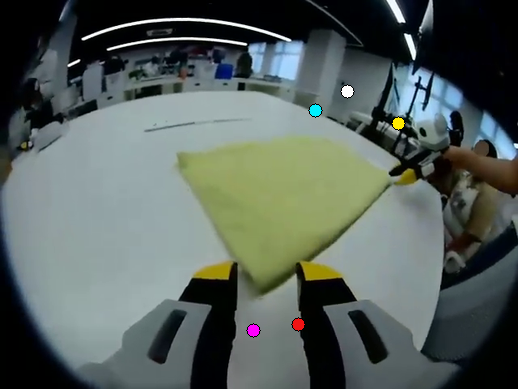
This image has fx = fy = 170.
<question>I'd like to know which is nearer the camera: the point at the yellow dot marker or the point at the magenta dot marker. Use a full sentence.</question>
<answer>Between the point at the yellow dot marker and the point at the magenta dot marker, the lens is nearest to the point at the magenta dot marker.</answer>
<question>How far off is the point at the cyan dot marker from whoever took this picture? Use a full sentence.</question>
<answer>The distance from the camera to the point at the cyan dot marker comes out to 3767mm.</answer>
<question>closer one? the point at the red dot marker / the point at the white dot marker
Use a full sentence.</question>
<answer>Between the point at the red dot marker and the point at the white dot marker, the lens is nearest to the point at the red dot marker.</answer>
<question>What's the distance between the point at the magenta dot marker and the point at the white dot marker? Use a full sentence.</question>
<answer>The point at the magenta dot marker and the point at the white dot marker are 5028mm apart.</answer>
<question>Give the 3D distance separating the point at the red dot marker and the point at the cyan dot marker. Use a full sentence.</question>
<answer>The direct distance between the point at the red dot marker and the point at the cyan dot marker works out to 4388mm.</answer>
